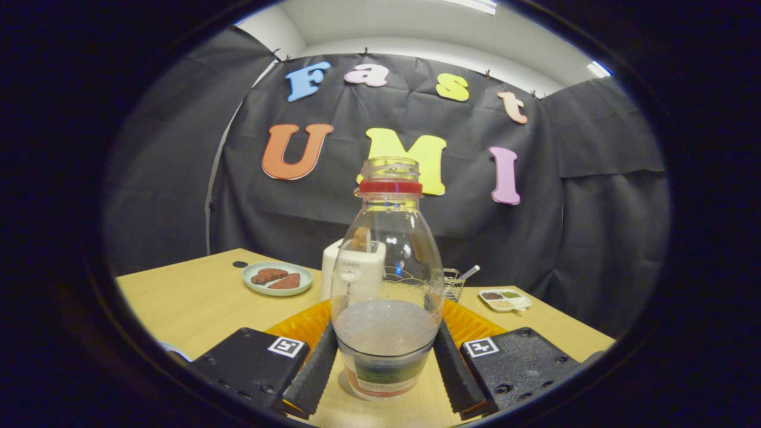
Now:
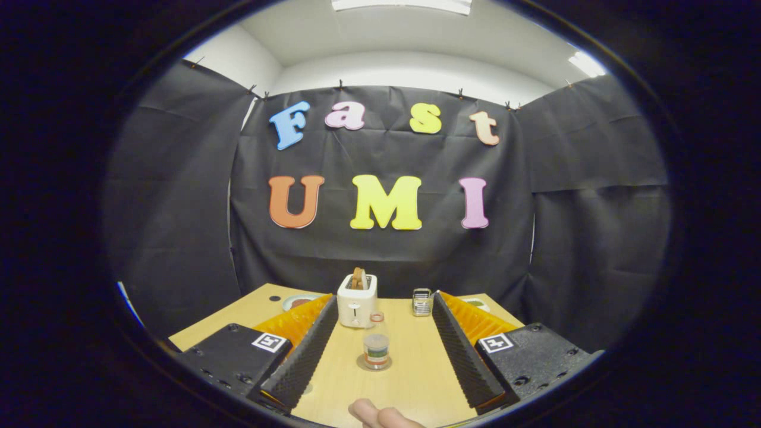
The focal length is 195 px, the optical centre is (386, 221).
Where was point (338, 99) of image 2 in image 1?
[361, 62]
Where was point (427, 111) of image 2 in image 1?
[454, 81]
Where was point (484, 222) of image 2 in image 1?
[515, 198]
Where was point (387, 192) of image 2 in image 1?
[407, 149]
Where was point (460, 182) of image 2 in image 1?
[490, 150]
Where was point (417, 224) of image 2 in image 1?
[440, 190]
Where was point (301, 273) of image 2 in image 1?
[283, 239]
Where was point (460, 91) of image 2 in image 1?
[487, 72]
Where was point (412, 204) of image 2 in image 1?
[435, 165]
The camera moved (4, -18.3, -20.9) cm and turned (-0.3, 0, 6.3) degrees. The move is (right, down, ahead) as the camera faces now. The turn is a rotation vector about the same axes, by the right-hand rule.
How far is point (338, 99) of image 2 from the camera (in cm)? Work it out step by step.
In image 1: (361, 62)
Lens distortion: too large to triangulate
Estimated depth ~ 94.4 cm
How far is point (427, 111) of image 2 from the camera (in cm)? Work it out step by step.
In image 1: (454, 81)
Lens distortion: too large to triangulate
Estimated depth ~ 95.8 cm
